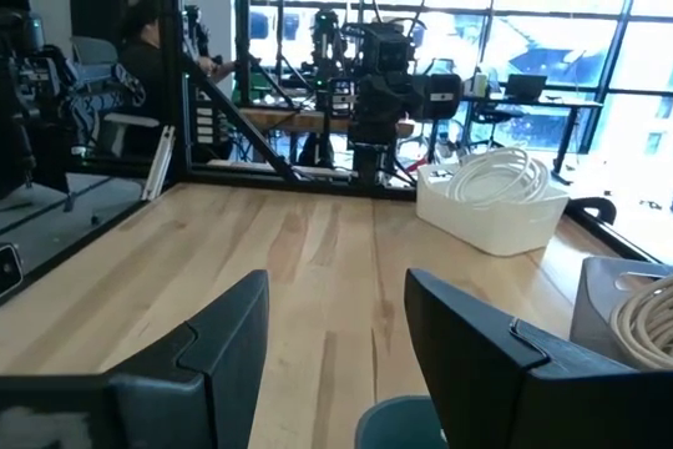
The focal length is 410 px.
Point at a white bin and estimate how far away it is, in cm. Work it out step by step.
Position in the image: (494, 197)
Edge pixels: (418, 197), (555, 228)
Apparent span = √((555 − 418)² + (228 − 197)²) = 140 px
Physical span ≈ 19.8 cm
Distance from the camera = focal length × physical span / apparent span = 410 × 19.8 / 140 = 58.0 cm
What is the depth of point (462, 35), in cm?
362.2
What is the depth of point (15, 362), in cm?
32.8
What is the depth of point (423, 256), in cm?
54.8
